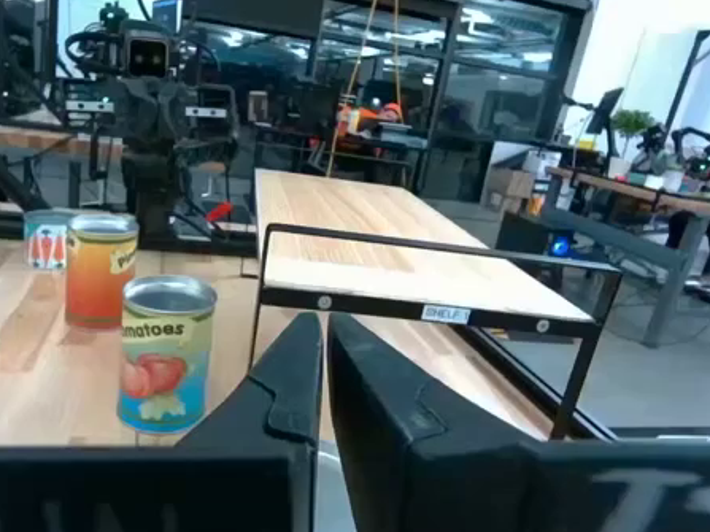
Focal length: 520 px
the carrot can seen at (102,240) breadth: 60 millimeters
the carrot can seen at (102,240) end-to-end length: 108 millimeters
